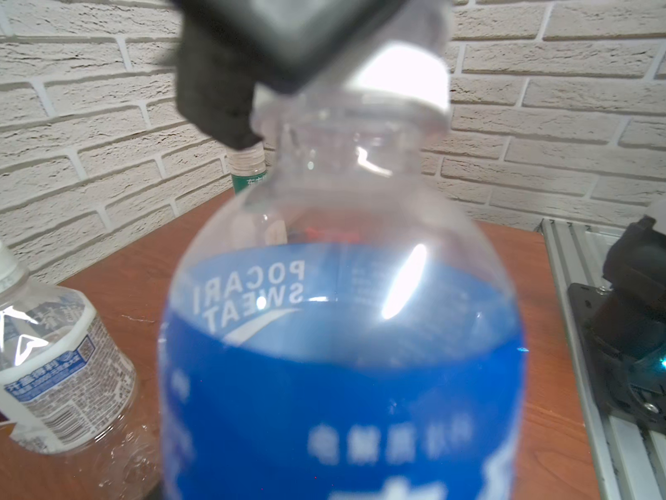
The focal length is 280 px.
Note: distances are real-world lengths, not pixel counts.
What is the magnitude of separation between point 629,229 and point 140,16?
78.8 cm

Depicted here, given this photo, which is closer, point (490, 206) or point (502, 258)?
point (502, 258)

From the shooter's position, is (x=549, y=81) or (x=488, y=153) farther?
(x=488, y=153)

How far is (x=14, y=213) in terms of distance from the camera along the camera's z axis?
409 millimetres

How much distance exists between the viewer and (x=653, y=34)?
431mm

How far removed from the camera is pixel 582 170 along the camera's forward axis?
0.534 m

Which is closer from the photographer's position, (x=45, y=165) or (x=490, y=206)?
(x=45, y=165)

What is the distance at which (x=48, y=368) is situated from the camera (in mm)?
139

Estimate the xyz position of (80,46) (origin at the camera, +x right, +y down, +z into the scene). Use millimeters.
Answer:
(-403, -303, 443)

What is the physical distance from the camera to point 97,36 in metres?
0.460

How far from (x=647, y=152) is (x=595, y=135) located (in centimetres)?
7.9

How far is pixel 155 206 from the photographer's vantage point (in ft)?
1.990

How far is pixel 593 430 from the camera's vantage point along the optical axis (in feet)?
0.908

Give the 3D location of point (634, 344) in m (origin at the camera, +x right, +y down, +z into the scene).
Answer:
(0.334, 0.098, 0.317)

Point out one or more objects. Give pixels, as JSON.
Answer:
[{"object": "blue-labelled bottle", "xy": [342, 206]}]

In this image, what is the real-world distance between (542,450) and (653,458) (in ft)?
0.329

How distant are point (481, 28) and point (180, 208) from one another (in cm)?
69.3

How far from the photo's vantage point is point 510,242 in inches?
20.99
